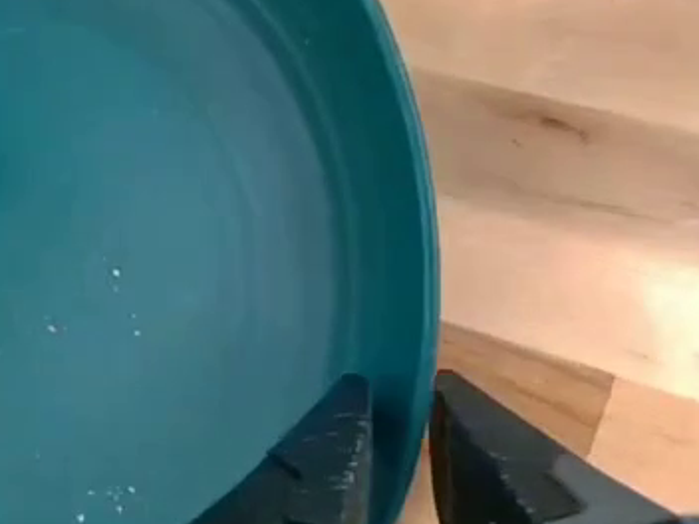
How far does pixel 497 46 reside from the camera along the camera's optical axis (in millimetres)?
122

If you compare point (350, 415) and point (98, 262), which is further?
point (98, 262)

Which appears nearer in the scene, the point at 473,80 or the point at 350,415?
the point at 350,415

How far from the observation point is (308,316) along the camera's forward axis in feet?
0.394

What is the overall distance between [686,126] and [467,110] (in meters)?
0.038

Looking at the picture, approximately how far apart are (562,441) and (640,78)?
0.220ft

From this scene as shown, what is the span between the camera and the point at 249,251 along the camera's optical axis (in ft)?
0.403

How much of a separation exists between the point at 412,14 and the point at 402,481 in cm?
8.6

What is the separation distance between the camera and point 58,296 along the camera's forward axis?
0.422 feet

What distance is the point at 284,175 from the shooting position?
120 millimetres

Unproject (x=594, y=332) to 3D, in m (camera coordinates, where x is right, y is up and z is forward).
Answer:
(0.045, -0.013, 0.118)

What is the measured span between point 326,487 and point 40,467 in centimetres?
9.0

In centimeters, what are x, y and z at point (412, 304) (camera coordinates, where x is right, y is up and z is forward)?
(1.0, -0.7, 10.5)

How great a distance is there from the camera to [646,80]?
116 millimetres

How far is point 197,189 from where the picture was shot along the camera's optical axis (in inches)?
4.88

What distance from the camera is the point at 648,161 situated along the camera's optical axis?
0.116 metres

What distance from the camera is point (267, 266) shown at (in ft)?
0.401

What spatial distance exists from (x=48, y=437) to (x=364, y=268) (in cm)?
7.4

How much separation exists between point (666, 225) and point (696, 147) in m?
0.014

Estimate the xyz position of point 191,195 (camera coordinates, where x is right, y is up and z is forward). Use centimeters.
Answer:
(-3.0, 1.3, 12.4)
